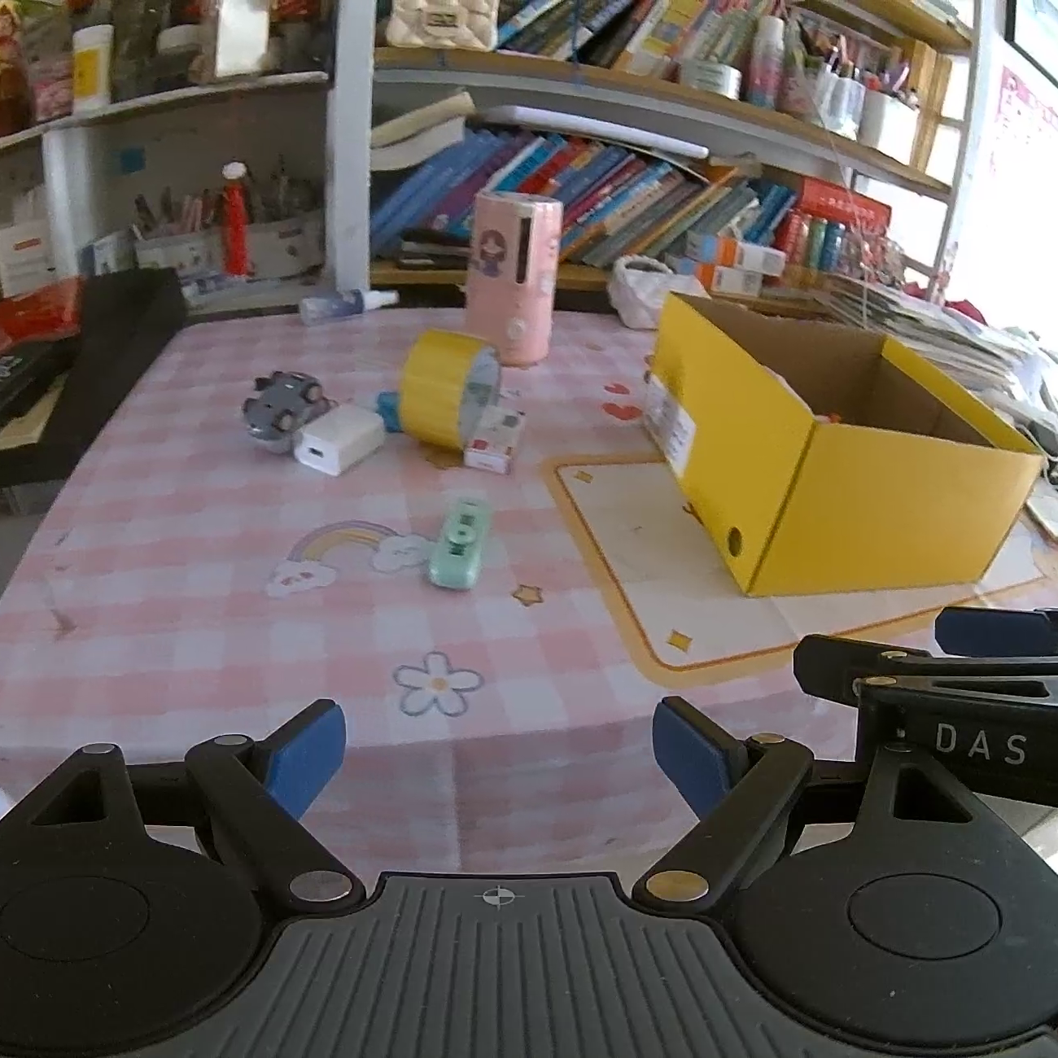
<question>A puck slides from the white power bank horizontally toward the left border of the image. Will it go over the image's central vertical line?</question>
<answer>no</answer>
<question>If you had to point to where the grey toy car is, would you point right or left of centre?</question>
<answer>left</answer>
